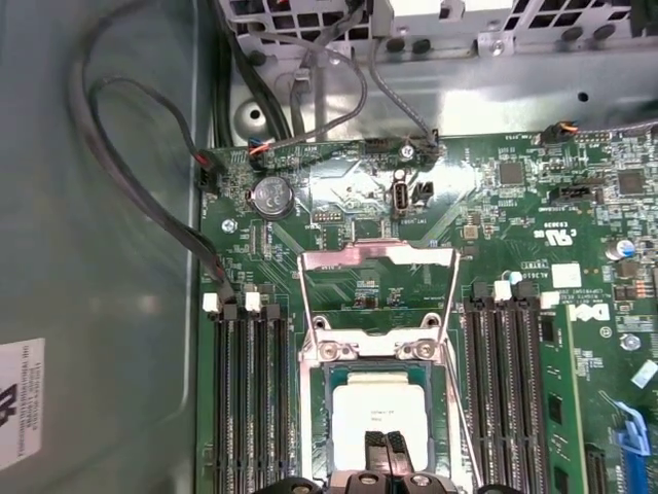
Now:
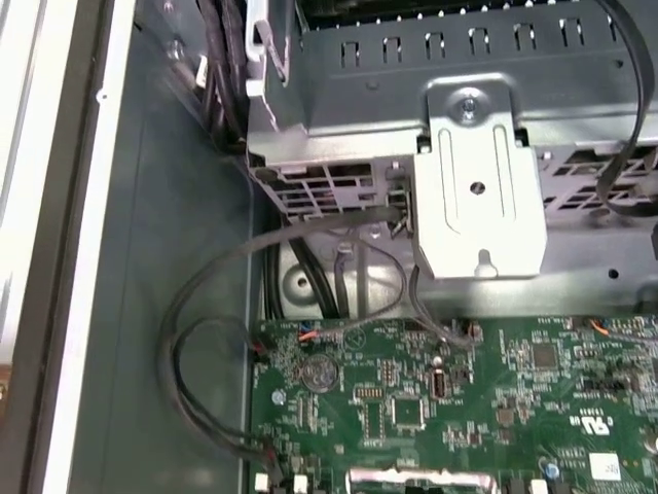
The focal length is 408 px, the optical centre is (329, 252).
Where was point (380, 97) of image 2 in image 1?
out of view
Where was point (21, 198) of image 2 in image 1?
out of view
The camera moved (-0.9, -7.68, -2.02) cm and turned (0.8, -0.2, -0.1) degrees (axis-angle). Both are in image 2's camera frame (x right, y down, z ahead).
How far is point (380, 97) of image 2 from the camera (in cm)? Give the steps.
In image 1: out of view, so can't triangulate
Estimated depth ~ 15.6 cm
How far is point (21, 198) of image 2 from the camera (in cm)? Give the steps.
In image 1: out of view, so can't triangulate
Estimated depth ~ 28.3 cm
